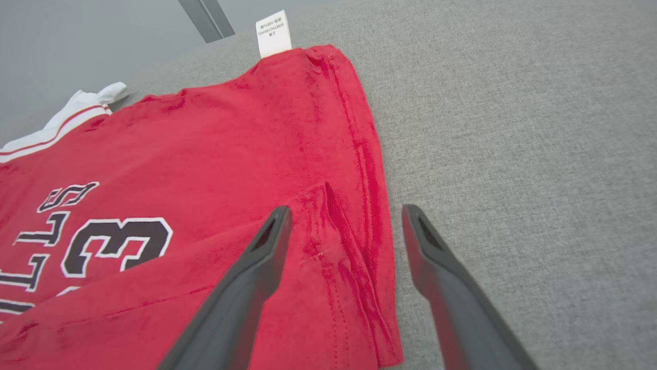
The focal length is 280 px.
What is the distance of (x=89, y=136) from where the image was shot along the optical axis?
26.7 centimetres

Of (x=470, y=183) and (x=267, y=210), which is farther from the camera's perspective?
(x=267, y=210)

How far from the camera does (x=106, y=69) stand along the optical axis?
0.718 meters

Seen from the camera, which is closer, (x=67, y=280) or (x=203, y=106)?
(x=67, y=280)

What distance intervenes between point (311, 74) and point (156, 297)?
0.181 m

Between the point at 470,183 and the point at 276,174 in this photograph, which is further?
the point at 276,174

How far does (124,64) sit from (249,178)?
758 millimetres

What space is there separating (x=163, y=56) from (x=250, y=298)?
813 millimetres

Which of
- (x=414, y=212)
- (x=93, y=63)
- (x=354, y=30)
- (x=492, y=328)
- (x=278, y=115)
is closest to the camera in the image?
(x=492, y=328)

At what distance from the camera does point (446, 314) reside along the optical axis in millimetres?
66

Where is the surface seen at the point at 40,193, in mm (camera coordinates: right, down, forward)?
(-253, 8, 241)

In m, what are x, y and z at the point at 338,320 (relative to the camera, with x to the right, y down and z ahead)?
(0.005, 0.062, 0.127)

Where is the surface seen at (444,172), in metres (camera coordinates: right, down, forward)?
(0.066, -0.007, 0.158)

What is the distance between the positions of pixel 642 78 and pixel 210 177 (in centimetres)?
28.6

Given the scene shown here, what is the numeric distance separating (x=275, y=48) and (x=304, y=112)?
0.065 m

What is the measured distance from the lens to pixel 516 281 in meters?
0.122

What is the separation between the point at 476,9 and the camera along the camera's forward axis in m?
0.242

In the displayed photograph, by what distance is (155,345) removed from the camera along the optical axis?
0.146m

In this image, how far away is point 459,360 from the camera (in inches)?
2.30

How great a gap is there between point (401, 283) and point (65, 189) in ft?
0.899

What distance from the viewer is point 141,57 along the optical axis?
2.284 ft

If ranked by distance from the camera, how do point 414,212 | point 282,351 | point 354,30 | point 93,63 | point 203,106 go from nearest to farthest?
point 414,212 < point 282,351 < point 203,106 < point 354,30 < point 93,63

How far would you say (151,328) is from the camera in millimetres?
151
